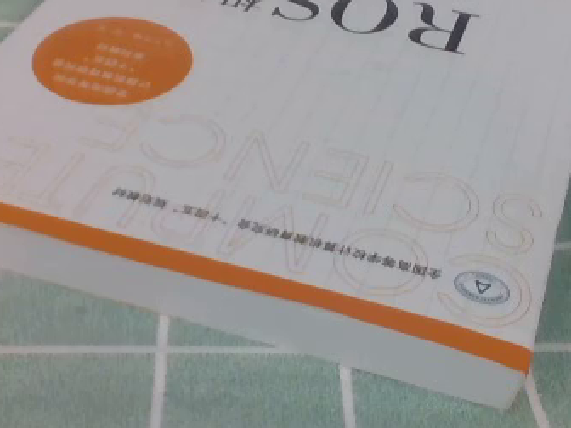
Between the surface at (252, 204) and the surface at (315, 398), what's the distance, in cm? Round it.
6 cm

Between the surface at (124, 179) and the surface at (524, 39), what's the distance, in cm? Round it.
15 cm

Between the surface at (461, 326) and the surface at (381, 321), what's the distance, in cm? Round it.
2 cm

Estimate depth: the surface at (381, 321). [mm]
264 mm

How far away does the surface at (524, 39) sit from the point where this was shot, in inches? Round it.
14 in

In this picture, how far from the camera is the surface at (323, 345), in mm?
273 mm

